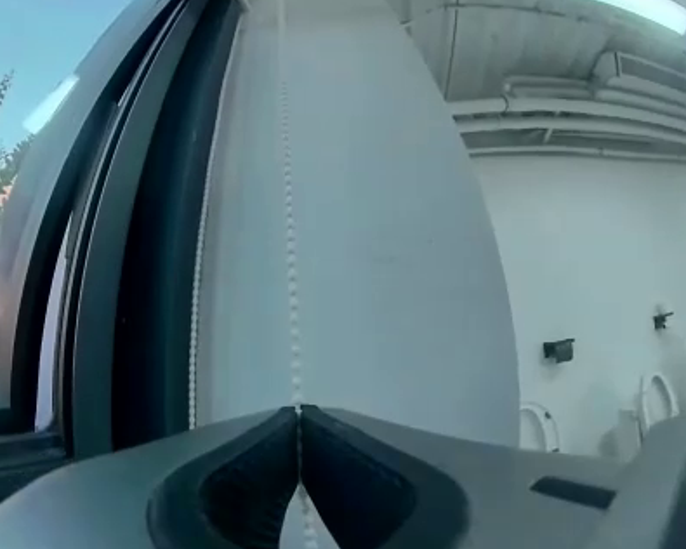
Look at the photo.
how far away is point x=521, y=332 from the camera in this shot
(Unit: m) 1.512 m
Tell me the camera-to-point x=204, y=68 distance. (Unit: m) 0.226 m
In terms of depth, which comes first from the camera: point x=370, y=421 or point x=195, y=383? point x=370, y=421
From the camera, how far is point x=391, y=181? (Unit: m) 0.191 m
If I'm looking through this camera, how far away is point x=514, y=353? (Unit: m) 0.149 m
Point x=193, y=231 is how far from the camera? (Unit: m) 0.187 m
